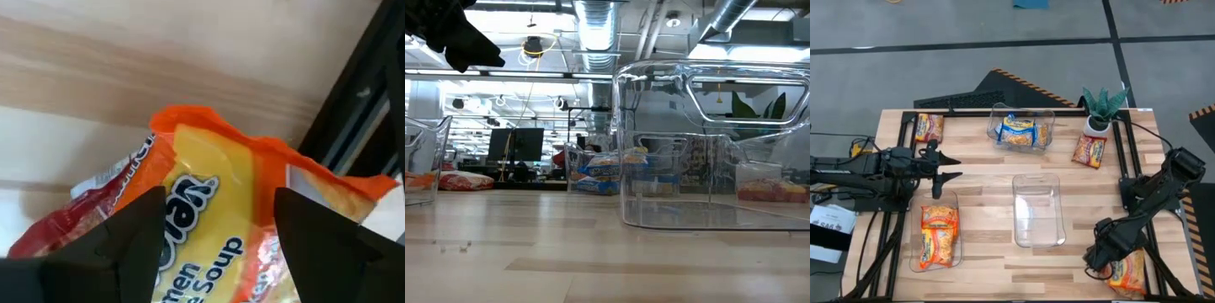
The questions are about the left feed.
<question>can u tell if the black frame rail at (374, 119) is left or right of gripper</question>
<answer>right</answer>
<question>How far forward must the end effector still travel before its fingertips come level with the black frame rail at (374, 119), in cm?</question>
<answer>7.0</answer>
